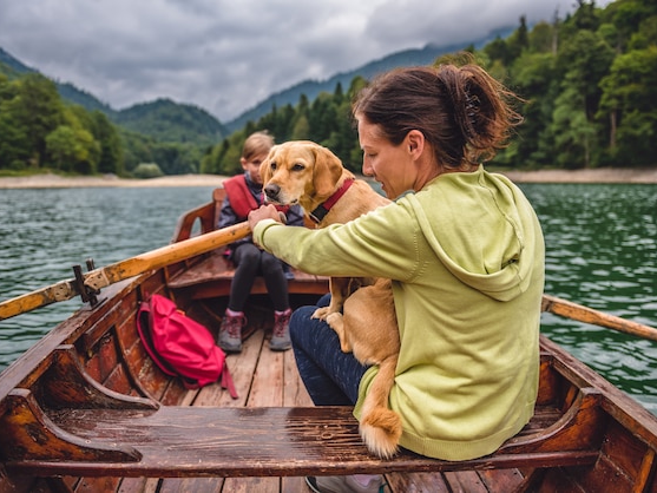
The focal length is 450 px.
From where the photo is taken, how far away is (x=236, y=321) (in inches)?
183

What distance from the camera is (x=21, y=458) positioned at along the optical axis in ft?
6.45

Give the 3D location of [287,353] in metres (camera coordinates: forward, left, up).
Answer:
(4.55, 0.41, -1.07)

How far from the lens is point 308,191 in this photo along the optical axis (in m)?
2.88

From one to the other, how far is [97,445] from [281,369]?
2.38 m

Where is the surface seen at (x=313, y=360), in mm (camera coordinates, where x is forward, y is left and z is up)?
(2497, 84, -628)

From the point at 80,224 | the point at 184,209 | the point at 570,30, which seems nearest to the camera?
the point at 80,224

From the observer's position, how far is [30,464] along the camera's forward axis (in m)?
1.94

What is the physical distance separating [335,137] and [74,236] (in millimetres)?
57280

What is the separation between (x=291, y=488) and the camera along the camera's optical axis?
2.54m

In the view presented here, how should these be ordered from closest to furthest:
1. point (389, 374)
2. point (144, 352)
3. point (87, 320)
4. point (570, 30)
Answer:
point (389, 374) < point (87, 320) < point (144, 352) < point (570, 30)

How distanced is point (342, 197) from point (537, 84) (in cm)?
7047

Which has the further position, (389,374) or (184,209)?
(184,209)

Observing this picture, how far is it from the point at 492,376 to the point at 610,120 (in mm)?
61752

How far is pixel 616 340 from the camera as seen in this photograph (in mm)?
6764

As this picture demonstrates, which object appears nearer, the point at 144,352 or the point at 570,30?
the point at 144,352

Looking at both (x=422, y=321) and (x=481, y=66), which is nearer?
(x=422, y=321)

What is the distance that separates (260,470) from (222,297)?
4.03 meters

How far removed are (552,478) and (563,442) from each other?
0.47 metres

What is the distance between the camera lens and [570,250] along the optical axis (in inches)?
520

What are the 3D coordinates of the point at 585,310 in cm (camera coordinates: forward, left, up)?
(388, -224, -56)

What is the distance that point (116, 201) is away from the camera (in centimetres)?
4159

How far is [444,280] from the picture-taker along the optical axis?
1.48 m
